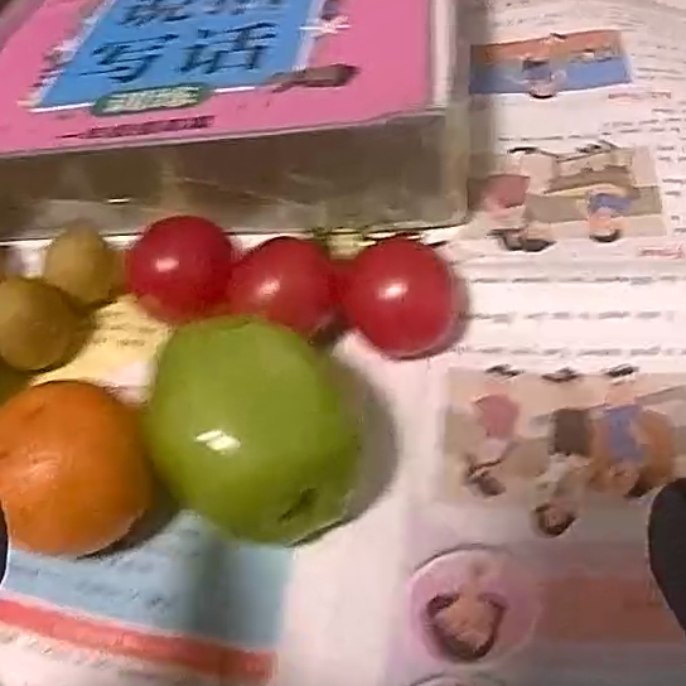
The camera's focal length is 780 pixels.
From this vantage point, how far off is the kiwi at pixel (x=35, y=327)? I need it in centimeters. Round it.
20 centimeters
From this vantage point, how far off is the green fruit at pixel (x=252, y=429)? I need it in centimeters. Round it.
15 centimeters
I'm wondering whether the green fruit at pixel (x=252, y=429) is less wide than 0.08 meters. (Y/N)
Y
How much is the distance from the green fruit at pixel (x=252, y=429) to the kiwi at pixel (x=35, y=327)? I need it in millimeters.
85 millimeters
